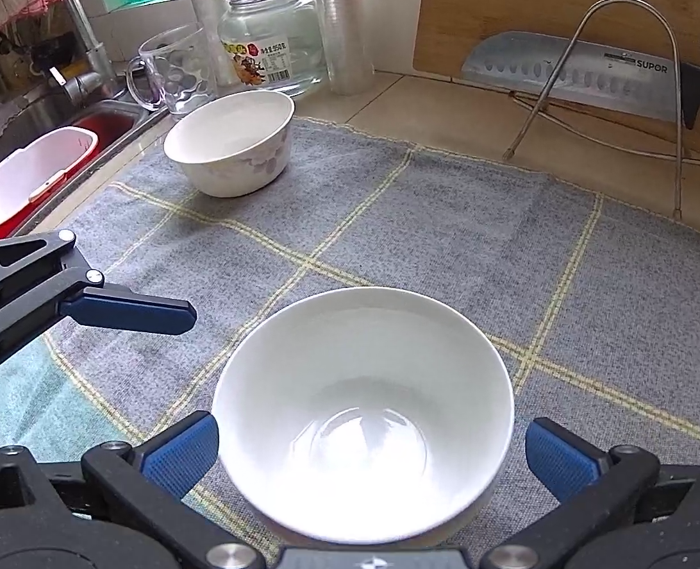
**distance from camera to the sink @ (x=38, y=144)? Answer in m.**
0.578 m

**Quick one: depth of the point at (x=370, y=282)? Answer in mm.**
293 mm

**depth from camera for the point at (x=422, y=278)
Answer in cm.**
28.8 cm

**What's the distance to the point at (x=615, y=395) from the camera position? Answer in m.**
0.217 m

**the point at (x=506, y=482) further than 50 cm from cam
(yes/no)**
No

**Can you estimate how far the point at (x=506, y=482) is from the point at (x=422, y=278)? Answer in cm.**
13.3 cm

